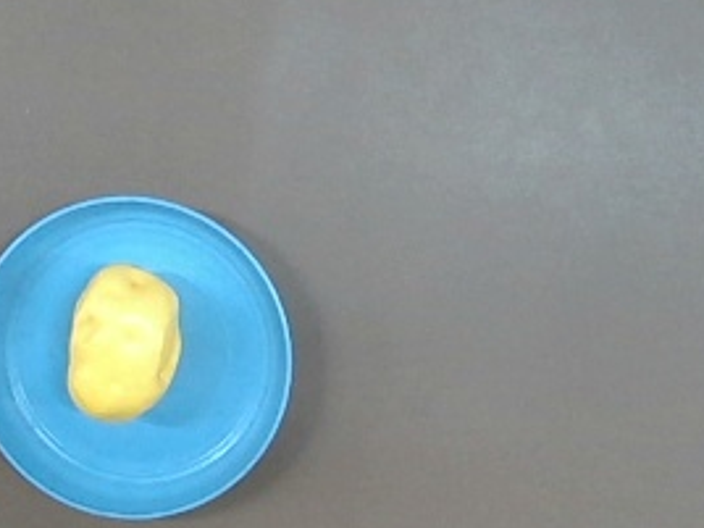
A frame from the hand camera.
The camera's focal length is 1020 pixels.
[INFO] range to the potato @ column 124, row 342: 22.6 inches
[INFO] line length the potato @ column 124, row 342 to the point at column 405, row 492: 7.9 inches
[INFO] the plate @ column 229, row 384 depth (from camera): 24.6 inches
